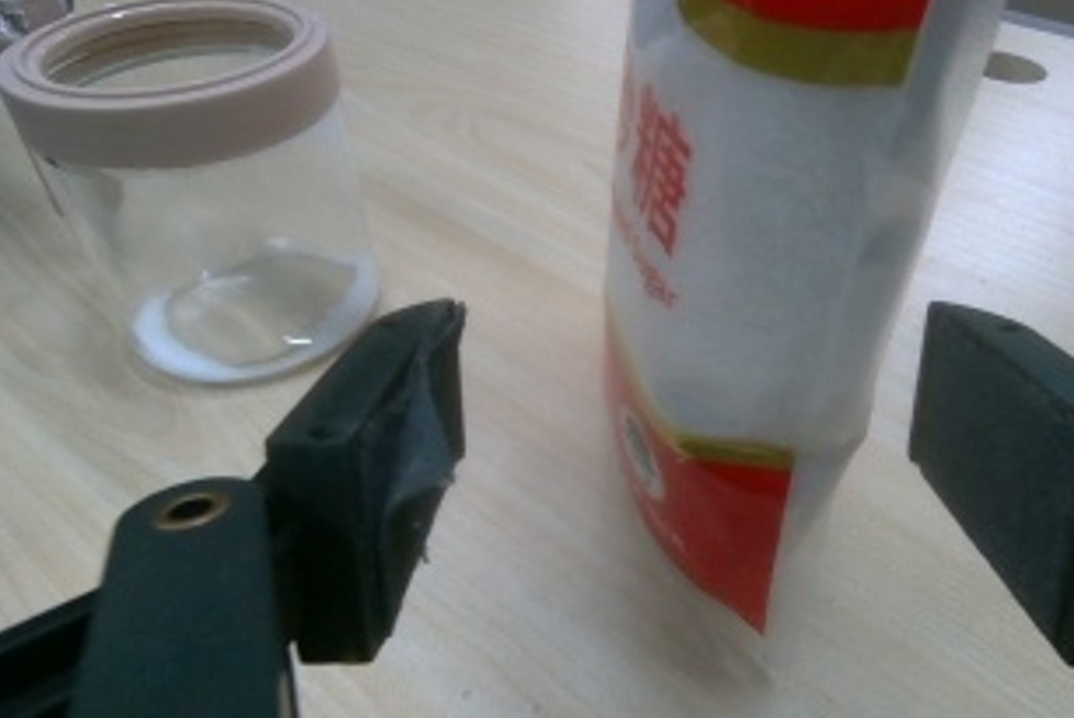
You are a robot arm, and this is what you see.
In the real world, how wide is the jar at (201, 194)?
73 mm, roughly.
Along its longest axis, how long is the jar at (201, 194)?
116 mm end to end.
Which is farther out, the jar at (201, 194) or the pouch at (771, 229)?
Farther: the jar
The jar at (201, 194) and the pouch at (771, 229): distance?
Just about 152 mm.
